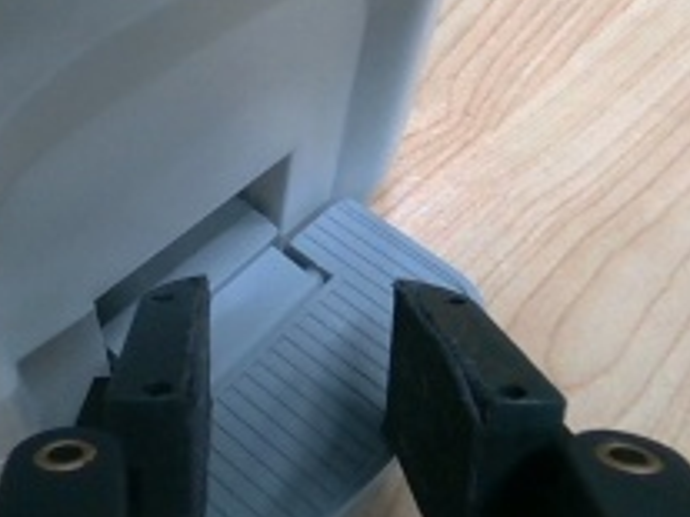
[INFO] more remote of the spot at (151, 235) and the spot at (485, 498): The spot at (151, 235)
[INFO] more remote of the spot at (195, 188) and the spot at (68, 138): The spot at (195, 188)
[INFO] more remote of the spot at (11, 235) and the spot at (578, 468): The spot at (11, 235)
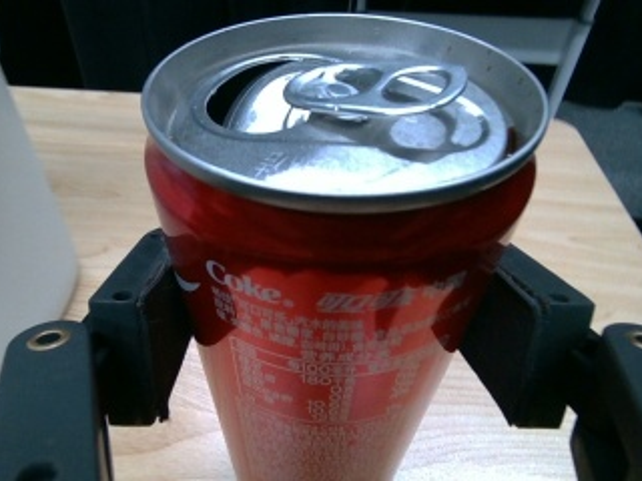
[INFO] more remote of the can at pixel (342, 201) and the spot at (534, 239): The spot at (534, 239)
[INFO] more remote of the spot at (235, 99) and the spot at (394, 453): The spot at (394, 453)
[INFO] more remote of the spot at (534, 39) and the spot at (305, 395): The spot at (534, 39)
